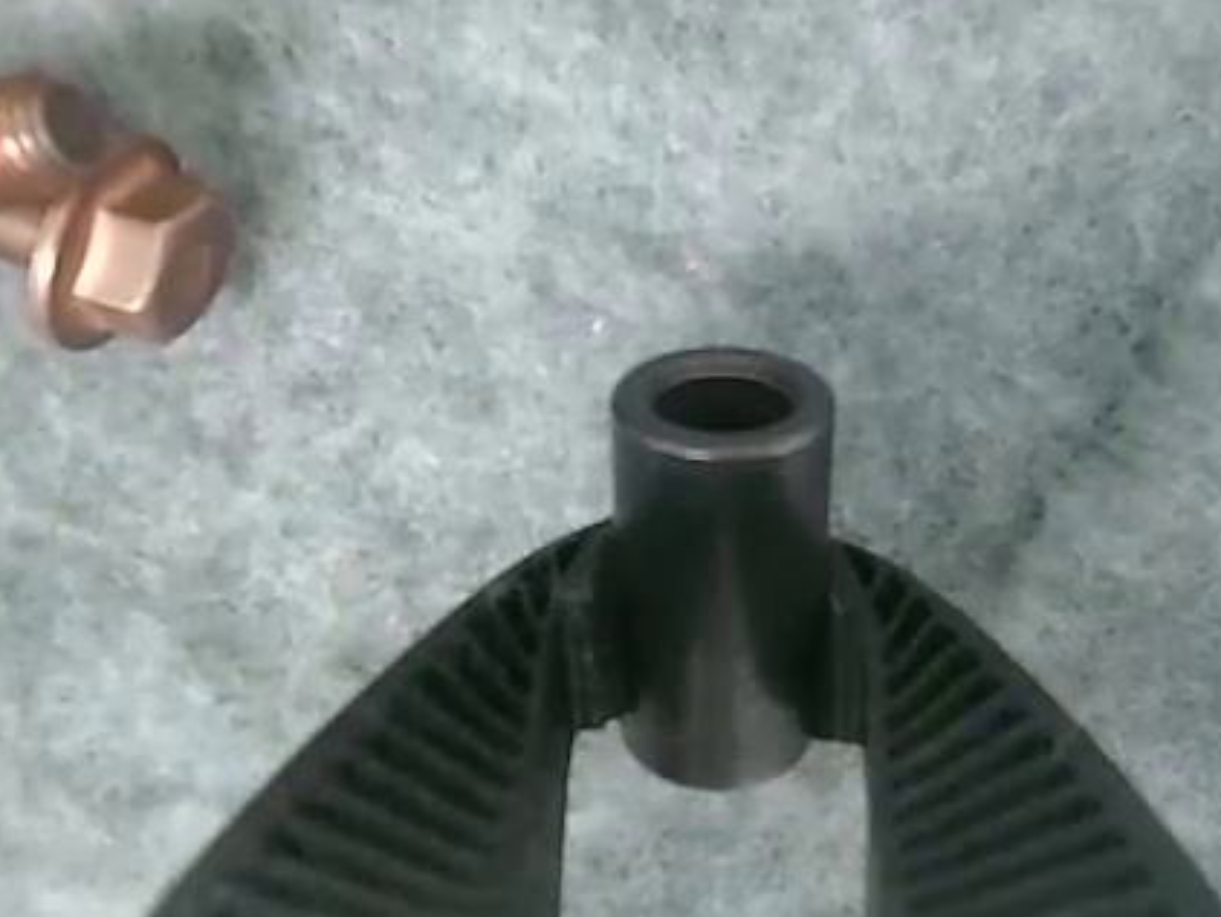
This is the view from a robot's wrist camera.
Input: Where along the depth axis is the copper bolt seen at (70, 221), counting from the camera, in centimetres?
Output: Depth: 11.1 cm.
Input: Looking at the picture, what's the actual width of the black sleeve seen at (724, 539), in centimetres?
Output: About 1.8 cm, judging by the image.
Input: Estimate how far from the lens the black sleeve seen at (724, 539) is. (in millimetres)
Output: Maybe 107 mm.
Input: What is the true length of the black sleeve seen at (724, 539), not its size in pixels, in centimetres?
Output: I'd guess 4.0 cm.
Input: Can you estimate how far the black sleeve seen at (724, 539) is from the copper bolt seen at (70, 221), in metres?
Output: Best guess: 0.062 m.
